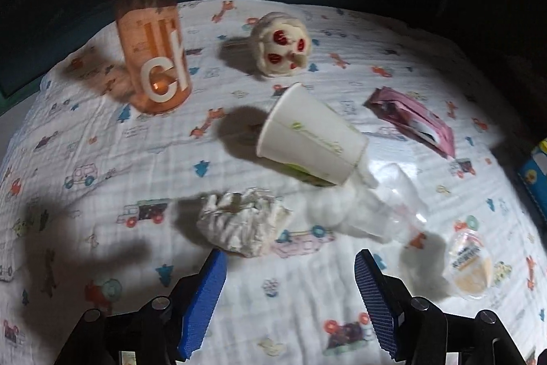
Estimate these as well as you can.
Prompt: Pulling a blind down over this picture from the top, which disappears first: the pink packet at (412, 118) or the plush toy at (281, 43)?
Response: The plush toy

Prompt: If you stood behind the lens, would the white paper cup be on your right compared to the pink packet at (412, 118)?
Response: No

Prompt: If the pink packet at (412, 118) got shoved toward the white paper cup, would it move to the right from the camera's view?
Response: No

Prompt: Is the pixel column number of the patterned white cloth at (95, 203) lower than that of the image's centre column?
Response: Yes

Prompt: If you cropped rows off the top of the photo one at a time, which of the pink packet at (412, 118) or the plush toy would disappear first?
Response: The plush toy

